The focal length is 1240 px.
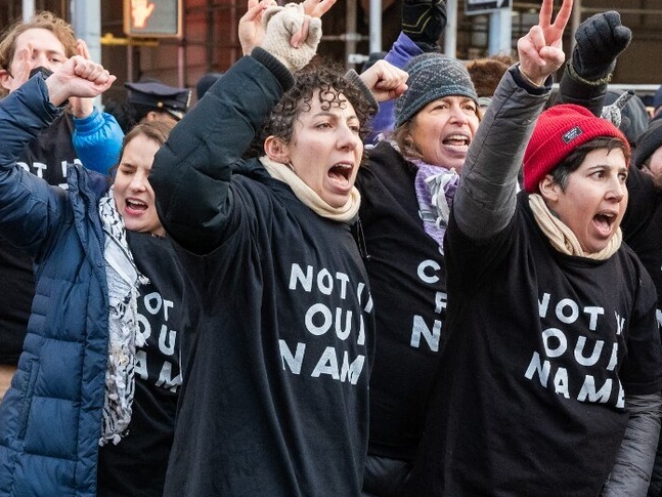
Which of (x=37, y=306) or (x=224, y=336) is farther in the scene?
(x=37, y=306)

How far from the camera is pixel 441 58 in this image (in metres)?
4.07

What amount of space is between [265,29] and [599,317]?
118cm

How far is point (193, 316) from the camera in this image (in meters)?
2.98

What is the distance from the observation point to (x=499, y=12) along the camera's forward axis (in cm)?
890

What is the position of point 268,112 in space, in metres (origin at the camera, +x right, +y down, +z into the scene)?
(-0.14, -0.31, 2.82)

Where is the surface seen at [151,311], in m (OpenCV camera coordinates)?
(-0.53, 0.19, 3.70)

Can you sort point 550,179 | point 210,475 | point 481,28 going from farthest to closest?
point 481,28 → point 550,179 → point 210,475

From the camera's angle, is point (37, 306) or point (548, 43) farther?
point (37, 306)

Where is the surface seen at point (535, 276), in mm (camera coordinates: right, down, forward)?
(546, 74, 3294)

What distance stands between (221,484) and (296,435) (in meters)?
0.20

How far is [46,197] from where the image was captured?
3.69 meters

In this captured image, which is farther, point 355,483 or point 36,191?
point 36,191

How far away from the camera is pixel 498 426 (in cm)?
321

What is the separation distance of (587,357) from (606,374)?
9cm

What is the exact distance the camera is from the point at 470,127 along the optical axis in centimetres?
398

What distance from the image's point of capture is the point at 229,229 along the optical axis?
110 inches

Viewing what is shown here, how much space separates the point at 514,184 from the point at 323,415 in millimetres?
741

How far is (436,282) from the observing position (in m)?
3.68

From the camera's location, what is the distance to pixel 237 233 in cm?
284

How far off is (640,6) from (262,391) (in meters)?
11.4

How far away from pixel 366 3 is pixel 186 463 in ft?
29.9

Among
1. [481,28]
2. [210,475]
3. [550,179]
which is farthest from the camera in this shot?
[481,28]
